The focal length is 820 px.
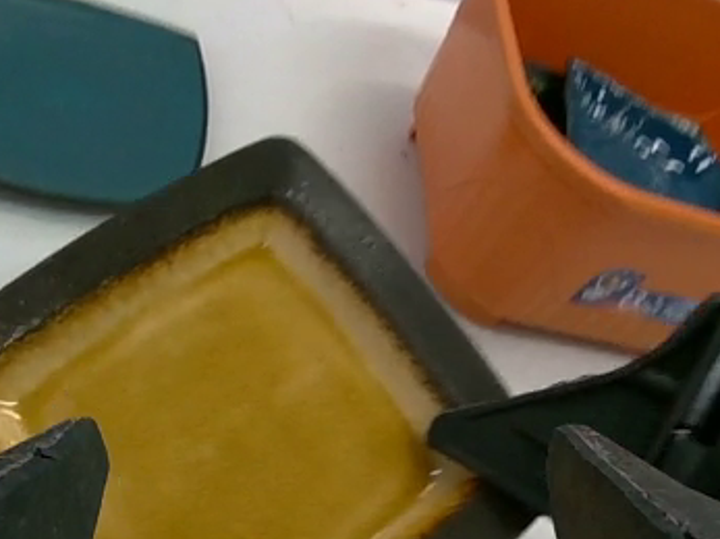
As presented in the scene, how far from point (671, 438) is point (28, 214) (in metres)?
0.39

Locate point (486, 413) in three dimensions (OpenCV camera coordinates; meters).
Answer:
(0.048, 0.055, 0.305)

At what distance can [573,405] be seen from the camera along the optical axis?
0.962 ft

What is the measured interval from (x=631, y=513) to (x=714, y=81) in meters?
0.71

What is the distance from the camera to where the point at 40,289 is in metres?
0.32

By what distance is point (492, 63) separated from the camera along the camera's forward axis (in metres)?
0.52

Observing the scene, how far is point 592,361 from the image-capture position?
608mm

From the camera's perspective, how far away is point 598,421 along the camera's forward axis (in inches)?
11.39

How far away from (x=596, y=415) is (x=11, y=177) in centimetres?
36.4

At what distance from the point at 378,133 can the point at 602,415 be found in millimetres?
419

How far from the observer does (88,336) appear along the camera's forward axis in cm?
32.3

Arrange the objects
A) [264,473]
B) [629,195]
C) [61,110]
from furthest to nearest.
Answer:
[61,110] > [629,195] > [264,473]

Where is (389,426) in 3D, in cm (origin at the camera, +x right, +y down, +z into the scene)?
(1.2, 6.3, 32.4)

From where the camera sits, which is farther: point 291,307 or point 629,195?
point 629,195

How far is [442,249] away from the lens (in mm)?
567

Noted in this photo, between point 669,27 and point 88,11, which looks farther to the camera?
point 669,27

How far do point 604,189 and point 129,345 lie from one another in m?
0.27

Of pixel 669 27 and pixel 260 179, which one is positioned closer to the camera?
pixel 260 179

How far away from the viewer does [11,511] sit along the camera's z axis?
0.11 m

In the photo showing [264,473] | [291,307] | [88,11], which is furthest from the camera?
[88,11]

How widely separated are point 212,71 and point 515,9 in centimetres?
24.1

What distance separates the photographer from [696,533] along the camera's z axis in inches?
3.48

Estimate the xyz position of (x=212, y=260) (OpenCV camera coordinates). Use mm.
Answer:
(-61, -3, 339)
